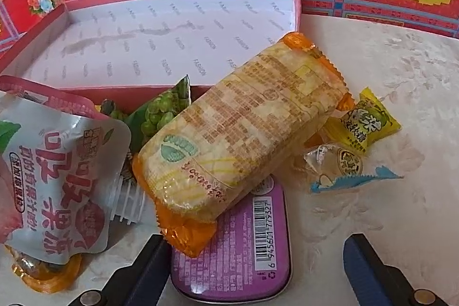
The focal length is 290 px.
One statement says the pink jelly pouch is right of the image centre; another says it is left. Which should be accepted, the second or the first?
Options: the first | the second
the second
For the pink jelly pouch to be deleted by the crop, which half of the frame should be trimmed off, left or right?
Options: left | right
left
